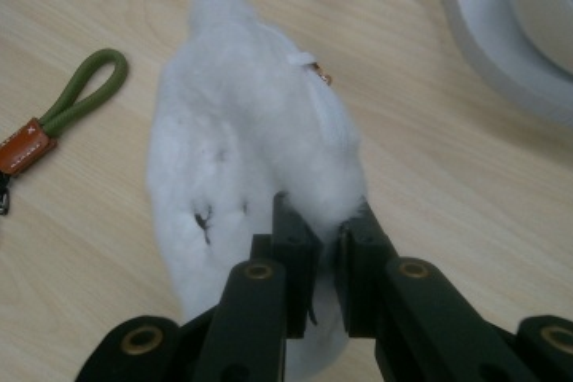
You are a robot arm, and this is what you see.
object length the green looped strap:
6.7 centimeters
the white plush pouch range from camera:
10.6 centimeters
measured depth of the green looped strap:
21.1 centimeters
